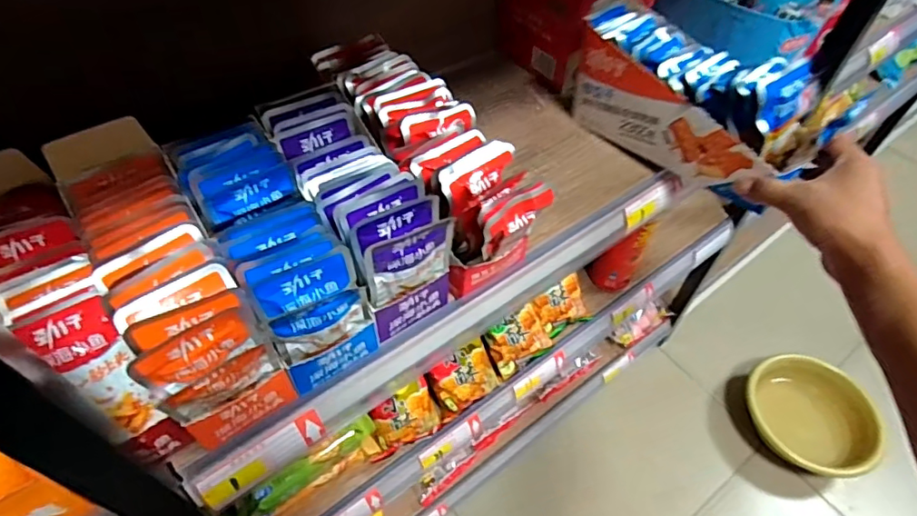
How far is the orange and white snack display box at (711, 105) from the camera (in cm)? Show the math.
Opposite edges: (583, 48), (799, 144)
Physical size ≈ 24.4 cm
Size in pixels = sqrt((799 - 583)^2 + (144 - 48)^2) = 236 px
Focal length ≈ 530 px
Distance from the camera = focal length * physical size / size in pixels = 530 * 24.4 / 236 = 54.8 cm
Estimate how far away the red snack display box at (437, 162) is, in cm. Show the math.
Opposite edges: (367, 35), (507, 271)
Physical size ≈ 24.7 cm
Size in pixels = sqrt((507 - 367)^2 + (271 - 35)^2) = 274 px
Distance from the camera = focal length * physical size / size in pixels = 530 * 24.7 / 274 = 47.8 cm
